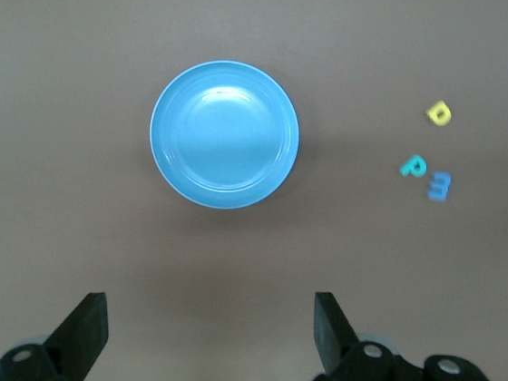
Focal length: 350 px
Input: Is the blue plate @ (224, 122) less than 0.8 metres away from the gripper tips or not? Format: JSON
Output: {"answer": true}
